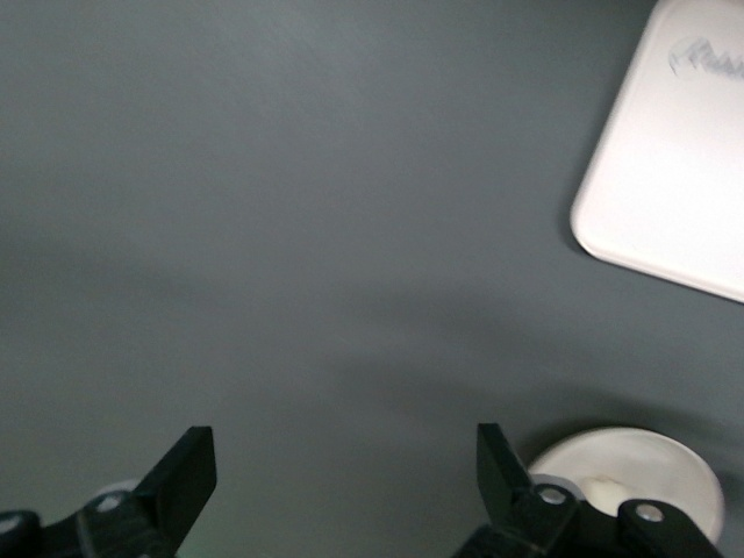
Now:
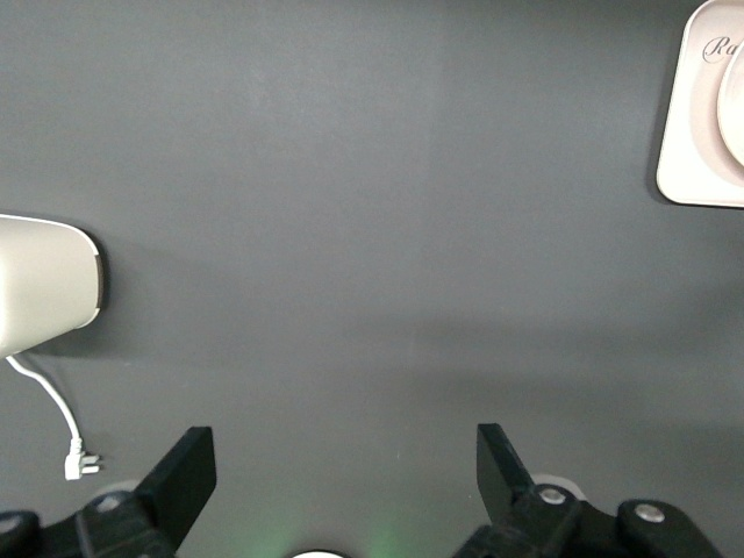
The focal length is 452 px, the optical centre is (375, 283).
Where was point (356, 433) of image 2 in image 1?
[135, 449]
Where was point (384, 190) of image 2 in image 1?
[206, 144]
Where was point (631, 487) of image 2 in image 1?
out of view
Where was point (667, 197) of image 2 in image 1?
[582, 241]
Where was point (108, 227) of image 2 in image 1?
out of view
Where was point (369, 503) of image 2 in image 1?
hidden
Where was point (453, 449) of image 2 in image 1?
[254, 494]
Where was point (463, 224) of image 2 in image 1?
[306, 216]
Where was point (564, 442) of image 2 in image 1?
[392, 515]
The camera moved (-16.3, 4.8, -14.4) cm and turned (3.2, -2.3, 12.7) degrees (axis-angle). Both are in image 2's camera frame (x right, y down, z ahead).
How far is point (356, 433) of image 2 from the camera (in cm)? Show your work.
Same point in image 1: (135, 449)
Lens distortion: small
Without the rotation = (135, 449) rotated by (-3.2, 2.3, -12.7) degrees = (197, 522)
Shift in x = 197 - 356 = -159 px
Pixels from centre = 197 - 375 = -178 px
Depth = (focal length × move right - pixels from centre × move ahead) / shift = (452 × (-16.3) - (-178) × (-14.4)) / (-159) = (-7367.6 - 2563.2) / (-159) = -9930.8 / (-159) = 62.5 cm
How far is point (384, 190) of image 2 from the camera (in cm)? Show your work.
Same point in image 1: (206, 144)
Lens distortion: small
Without the rotation = (206, 144) rotated by (-3.2, 2.3, -12.7) degrees = (206, 210)
Shift in x = 206 - 384 = -178 px
Pixels from centre = 206 - 375 = -169 px
Depth = (focal length × move right - pixels from centre × move ahead) / shift = (452 × (-16.3) - (-169) × (-14.4)) / (-178) = (-7367.6 - 2433.6) / (-178) = -9801.2 / (-178) = 55.1 cm
